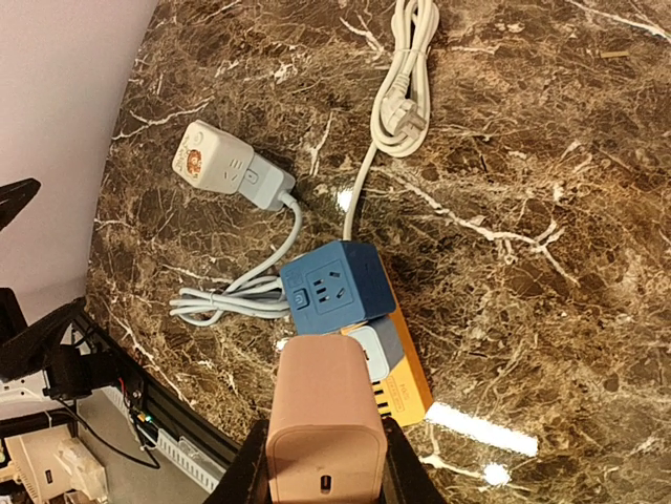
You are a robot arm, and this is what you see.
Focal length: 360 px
1. When you look at this photo, can you tell me which of the two, pixel column 349, row 432 or pixel column 395, row 280, is positioned farther away from the camera that took it?
Options: pixel column 395, row 280 | pixel column 349, row 432
pixel column 395, row 280
2. Is pixel column 297, row 410 less than 10 cm out from the lens?
Options: No | Yes
Yes
3. Could you estimate how far pixel column 374, row 295 is from the camera?
Options: 7.0 cm | 13.5 cm | 25.9 cm | 49.6 cm
25.9 cm
4. Pixel column 463, row 406 is it farther from camera than pixel column 208, row 194?
Options: No | Yes
No
